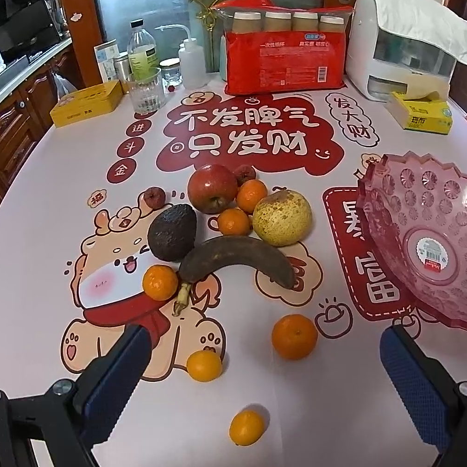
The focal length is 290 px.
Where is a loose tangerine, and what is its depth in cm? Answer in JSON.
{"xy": [294, 337], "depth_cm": 25.9}
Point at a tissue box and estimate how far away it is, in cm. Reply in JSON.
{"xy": [422, 112], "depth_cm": 48.7}
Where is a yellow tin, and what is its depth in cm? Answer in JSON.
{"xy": [88, 103], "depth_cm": 51.9}
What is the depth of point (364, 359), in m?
0.28
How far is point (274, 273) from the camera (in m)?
0.31
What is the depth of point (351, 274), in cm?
33.4
